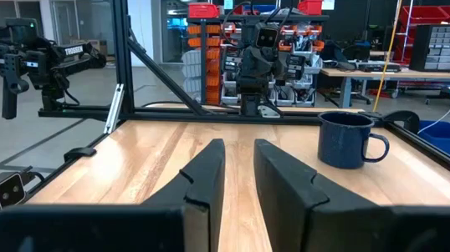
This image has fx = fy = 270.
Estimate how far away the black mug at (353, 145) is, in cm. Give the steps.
Physical size ≈ 10.8 cm
Endpoints: (353, 113), (353, 168)
Size in pixels = 168 − 113 = 55 px
Depth = focal length × physical size ÷ size in pixels = 270 × 10.8 ÷ 55 = 53.0 cm
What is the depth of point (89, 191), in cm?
43.6
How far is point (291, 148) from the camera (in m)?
0.601
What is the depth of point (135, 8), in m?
5.367
